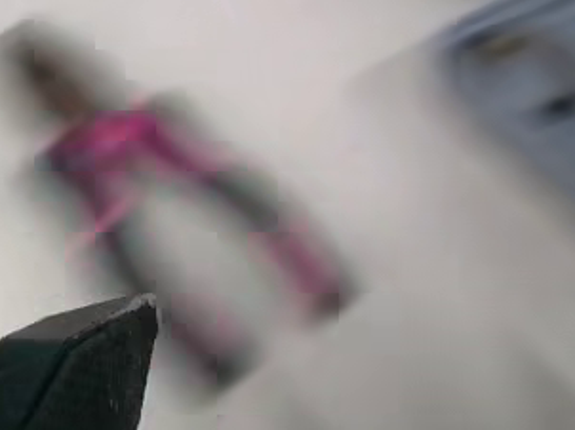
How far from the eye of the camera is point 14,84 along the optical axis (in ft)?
0.862

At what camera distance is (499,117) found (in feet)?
0.842

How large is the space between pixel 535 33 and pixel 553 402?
149mm

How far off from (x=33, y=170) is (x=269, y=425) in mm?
111

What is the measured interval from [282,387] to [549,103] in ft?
0.463

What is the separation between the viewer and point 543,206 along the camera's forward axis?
0.245 meters

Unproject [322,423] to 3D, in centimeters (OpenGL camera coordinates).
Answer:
(0.9, -5.4, -19.4)

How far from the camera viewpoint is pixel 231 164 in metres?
0.247

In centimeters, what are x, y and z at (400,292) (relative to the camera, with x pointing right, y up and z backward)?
(3.4, -2.3, -22.2)

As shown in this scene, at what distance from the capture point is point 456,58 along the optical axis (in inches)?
10.70

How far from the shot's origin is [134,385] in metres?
0.094

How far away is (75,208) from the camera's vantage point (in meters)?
0.232

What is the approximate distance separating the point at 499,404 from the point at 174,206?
112 mm

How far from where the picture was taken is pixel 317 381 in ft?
0.665

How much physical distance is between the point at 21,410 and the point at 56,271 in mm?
158

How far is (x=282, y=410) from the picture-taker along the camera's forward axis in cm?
19.6

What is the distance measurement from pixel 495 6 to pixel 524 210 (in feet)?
0.290

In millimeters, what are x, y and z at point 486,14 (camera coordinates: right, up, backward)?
(75, 76, -284)
